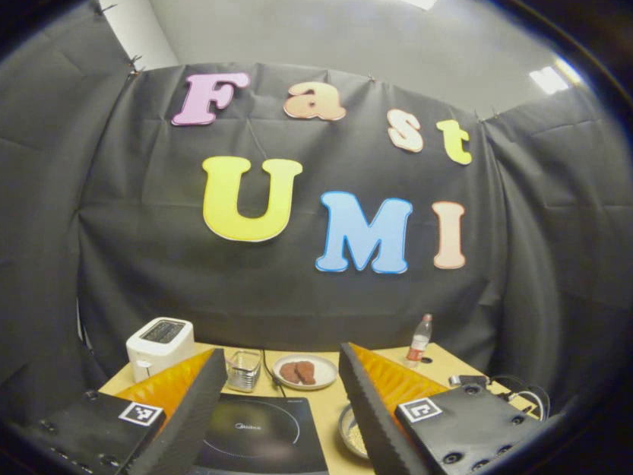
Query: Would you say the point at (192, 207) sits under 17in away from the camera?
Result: No.
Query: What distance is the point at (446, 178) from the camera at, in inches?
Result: 39.9in or so.
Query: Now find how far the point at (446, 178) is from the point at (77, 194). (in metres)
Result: That's roughly 1.560m.
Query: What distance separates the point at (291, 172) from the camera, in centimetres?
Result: 84.5cm, roughly.
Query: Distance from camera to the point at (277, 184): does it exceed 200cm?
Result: No.
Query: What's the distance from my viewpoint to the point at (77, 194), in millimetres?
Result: About 547mm.
